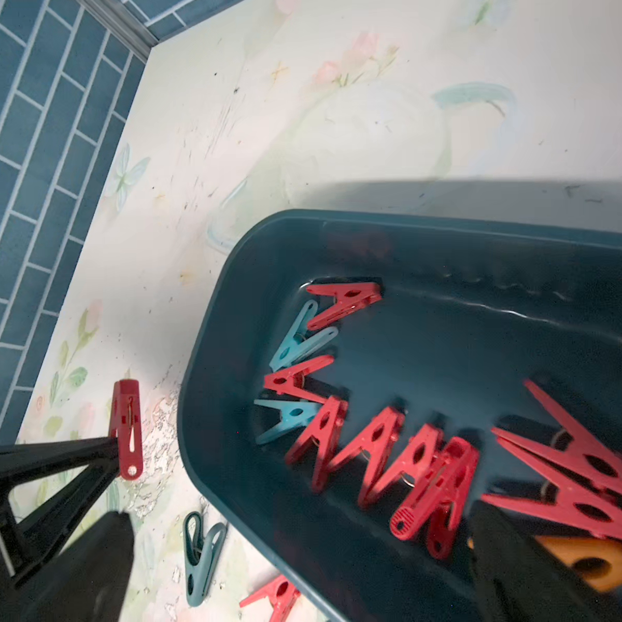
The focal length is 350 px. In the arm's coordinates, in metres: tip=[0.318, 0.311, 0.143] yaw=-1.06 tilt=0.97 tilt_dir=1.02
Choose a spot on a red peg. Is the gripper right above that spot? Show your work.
Red peg: pixel (322, 433)
Going straight down, the gripper lands at: (415, 492)
Error right in the picture ≈ -0.058 m
Error up in the picture ≈ 0.029 m
Picture right, in the arm's axes = (cos(yaw), sin(yaw)) = (cos(-1.06), sin(-1.06)) = (0.489, -0.872)
Picture up, in the arm's axes = (-sin(yaw), cos(yaw)) = (0.872, 0.489)
Move = error right × picture right + error up × picture up = -0.058 × (0.489, -0.872) + 0.029 × (0.872, 0.489) = (-0.003, 0.065) m
New position = tip + move = (0.318, 0.311) + (-0.003, 0.065) = (0.315, 0.376) m
Distance to move = √((-0.003)² + 0.065²) = 0.065 m
Lined up (within 0.02 m)? 0.065 ≥ 0.02, so no
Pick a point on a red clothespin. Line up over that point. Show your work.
Red clothespin: pixel (353, 294)
Going straight down, the gripper lands at: (415, 492)
Error right in the picture ≈ -0.034 m
Error up in the picture ≈ 0.115 m
Picture right, in the arm's axes = (cos(yaw), sin(yaw)) = (cos(-1.06), sin(-1.06)) = (0.489, -0.872)
Picture up, in the arm's axes = (-sin(yaw), cos(yaw)) = (0.872, 0.489)
Move = error right × picture right + error up × picture up = -0.034 × (0.489, -0.872) + 0.115 × (0.872, 0.489) = (0.084, 0.086) m
New position = tip + move = (0.318, 0.311) + (0.084, 0.086) = (0.402, 0.397) m
Distance to move = √(0.084² + 0.086²) = 0.120 m
Lined up to begin with (within 0.02 m)? 0.120 ≥ 0.02, so no
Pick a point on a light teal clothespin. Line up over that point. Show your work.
Light teal clothespin: pixel (297, 348)
Going straight down, the gripper lands at: (415, 492)
Error right in the picture ≈ -0.077 m
Error up in the picture ≈ 0.085 m
Picture right, in the arm's axes = (cos(yaw), sin(yaw)) = (cos(-1.06), sin(-1.06)) = (0.489, -0.872)
Picture up, in the arm's axes = (-sin(yaw), cos(yaw)) = (0.872, 0.489)
Move = error right × picture right + error up × picture up = -0.077 × (0.489, -0.872) + 0.085 × (0.872, 0.489) = (0.036, 0.109) m
New position = tip + move = (0.318, 0.311) + (0.036, 0.109) = (0.354, 0.420) m
Distance to move = √(0.036² + 0.109²) = 0.115 m
Lined up to begin with (within 0.02 m)? 0.115 ≥ 0.02, so no
